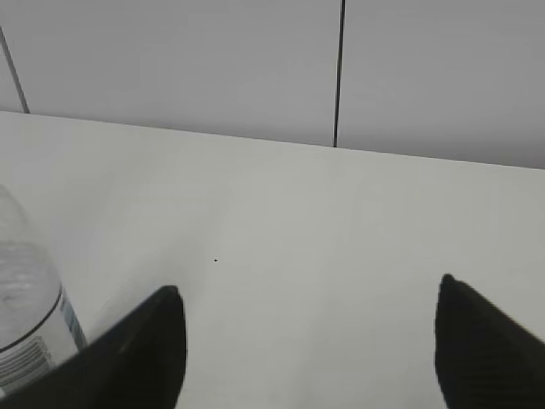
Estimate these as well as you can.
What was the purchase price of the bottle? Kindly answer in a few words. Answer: The photo cannot show that.
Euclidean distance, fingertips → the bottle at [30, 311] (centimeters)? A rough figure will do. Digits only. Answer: 15
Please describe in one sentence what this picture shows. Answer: The picture shows a mostly bare white surface in front of grey panels, with part of a clear bottle at the left edge and two dark gripper fingers at the bottom.
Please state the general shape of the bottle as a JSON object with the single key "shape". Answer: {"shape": "cylindrical"}
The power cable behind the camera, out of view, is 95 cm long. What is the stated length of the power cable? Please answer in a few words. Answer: 95 cm
